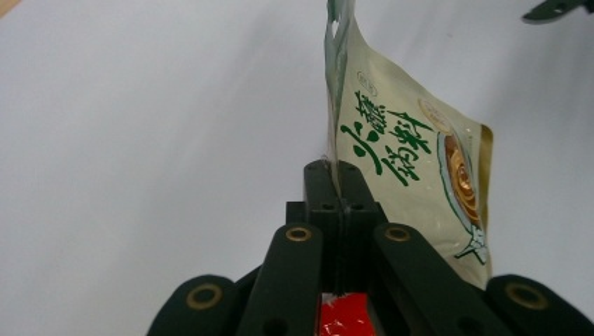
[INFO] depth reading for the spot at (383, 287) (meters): 0.072
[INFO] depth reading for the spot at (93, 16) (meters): 0.250
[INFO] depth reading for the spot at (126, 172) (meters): 0.202
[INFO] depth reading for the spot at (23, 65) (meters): 0.232
